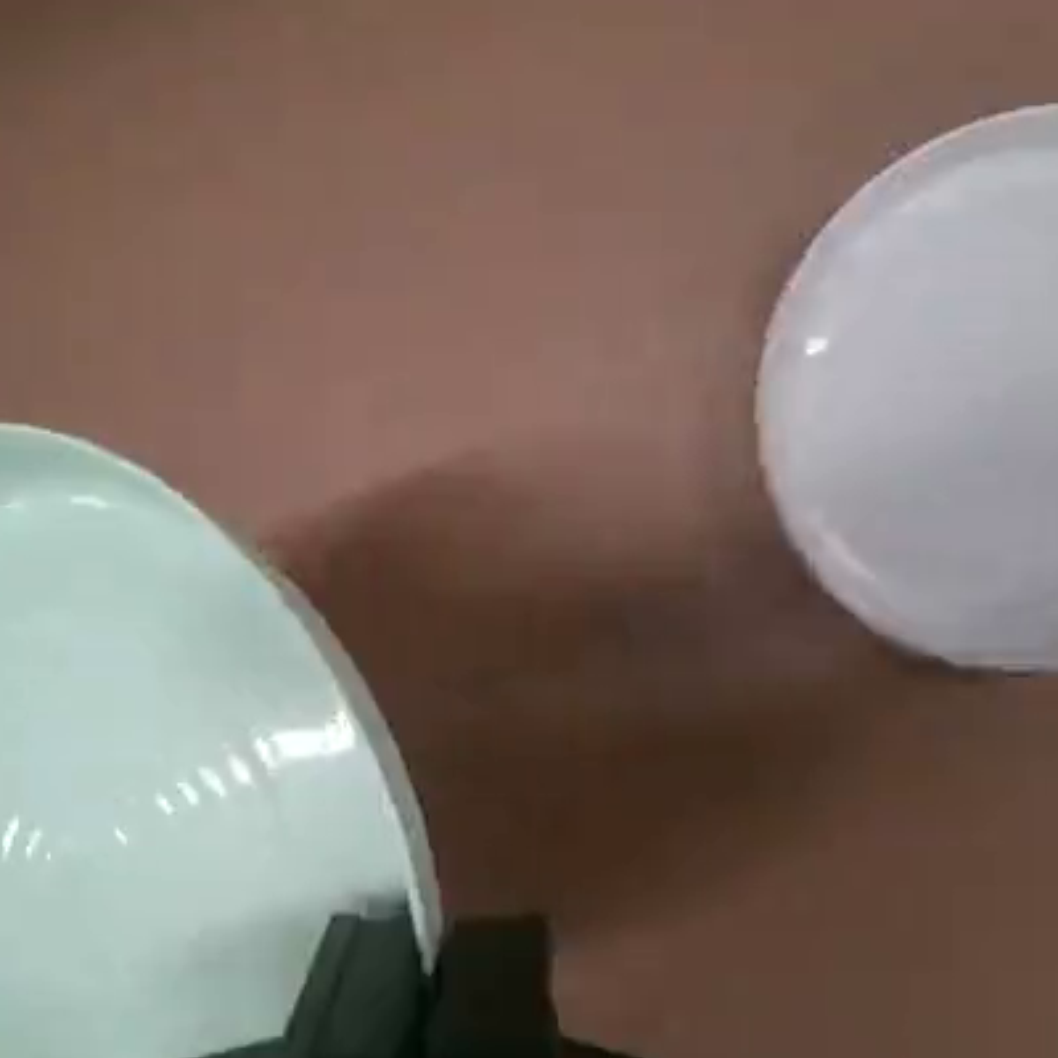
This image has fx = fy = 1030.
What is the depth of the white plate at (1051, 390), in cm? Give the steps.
True span ~ 18.4 cm
Edge pixels: (1048, 107), (1048, 667)
Span in pixels = 667 - 107 = 560 px
Depth = focal length * true span / span in pixels = 1030 * 18.4 / 560 = 33.8 cm
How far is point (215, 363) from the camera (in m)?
0.39
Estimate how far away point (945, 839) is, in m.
0.38
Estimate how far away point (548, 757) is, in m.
0.40
